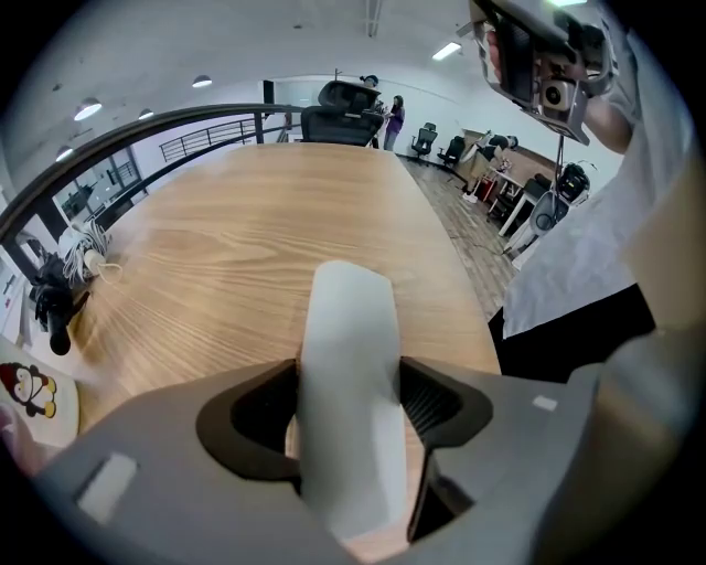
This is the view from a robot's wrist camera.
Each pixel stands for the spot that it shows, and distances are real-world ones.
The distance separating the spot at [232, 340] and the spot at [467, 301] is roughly 22.1 cm.
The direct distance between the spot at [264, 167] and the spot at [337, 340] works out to 50.2 cm.
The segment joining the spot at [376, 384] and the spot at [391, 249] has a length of 15.1 cm.
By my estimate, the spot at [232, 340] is 10.9 cm from the camera.
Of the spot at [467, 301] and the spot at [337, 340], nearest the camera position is the spot at [337, 340].
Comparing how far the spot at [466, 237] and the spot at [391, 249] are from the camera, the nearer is the spot at [391, 249].
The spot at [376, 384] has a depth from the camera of 7.7 cm.
